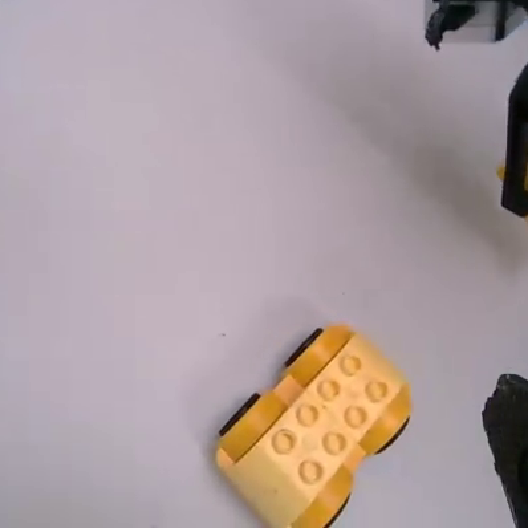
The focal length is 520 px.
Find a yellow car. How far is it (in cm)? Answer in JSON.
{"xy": [292, 447], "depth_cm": 21.6}
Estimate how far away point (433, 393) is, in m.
0.280
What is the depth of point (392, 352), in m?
0.288
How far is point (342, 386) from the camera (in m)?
0.235
